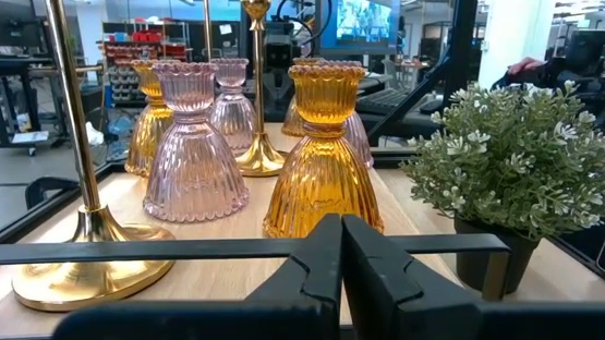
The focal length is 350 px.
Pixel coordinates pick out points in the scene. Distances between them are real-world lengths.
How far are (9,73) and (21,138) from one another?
640 millimetres

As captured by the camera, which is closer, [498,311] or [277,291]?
[498,311]

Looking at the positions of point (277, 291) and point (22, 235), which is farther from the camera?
point (22, 235)

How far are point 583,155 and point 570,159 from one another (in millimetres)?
13

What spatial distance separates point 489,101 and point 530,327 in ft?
1.033

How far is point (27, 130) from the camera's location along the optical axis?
359.1 cm

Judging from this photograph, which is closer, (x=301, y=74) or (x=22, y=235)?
(x=301, y=74)

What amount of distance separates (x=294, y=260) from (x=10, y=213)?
9.400ft

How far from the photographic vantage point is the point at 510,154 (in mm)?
295

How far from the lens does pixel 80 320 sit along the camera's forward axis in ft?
0.119

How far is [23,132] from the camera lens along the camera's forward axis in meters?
3.548

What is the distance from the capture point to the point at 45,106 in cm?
388.1

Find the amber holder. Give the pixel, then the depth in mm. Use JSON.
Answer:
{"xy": [323, 153], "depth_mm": 195}

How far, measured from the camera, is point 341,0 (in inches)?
45.88

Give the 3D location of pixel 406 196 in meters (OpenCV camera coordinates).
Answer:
(0.161, 0.042, 0.546)

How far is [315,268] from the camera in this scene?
0.070 metres

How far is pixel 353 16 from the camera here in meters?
1.248

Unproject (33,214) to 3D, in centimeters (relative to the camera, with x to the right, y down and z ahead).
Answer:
(-37.2, 6.1, 49.1)

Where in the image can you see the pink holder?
[195,142]
